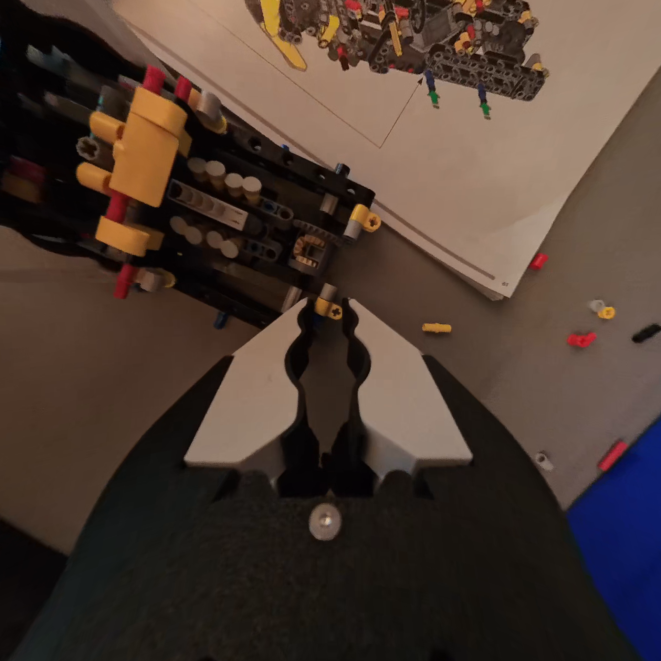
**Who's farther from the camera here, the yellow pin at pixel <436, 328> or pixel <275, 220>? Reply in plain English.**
That's the yellow pin at pixel <436, 328>.

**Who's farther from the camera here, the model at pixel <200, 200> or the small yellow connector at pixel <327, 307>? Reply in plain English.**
That's the small yellow connector.

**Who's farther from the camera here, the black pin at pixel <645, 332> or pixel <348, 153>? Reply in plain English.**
That's the black pin at pixel <645, 332>.

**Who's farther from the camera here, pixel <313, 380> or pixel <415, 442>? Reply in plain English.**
That's pixel <313, 380>.

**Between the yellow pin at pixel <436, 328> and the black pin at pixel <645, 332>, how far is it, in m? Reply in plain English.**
Estimated: 0.140 metres.

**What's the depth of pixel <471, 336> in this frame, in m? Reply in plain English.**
Its depth is about 0.175 metres.

